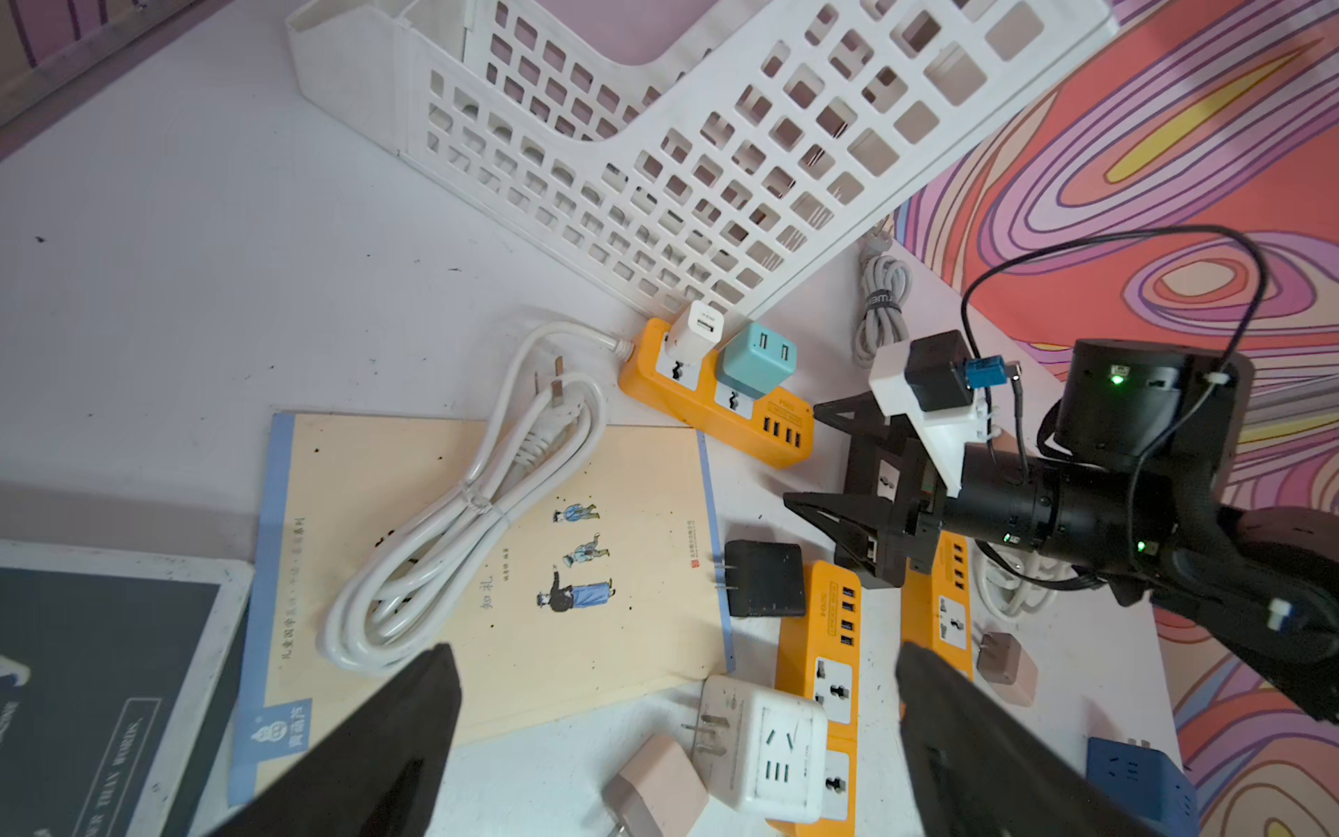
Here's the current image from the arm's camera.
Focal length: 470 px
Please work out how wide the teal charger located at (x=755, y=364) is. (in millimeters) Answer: 48 millimeters.
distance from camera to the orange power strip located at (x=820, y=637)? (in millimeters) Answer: 327 millimeters.
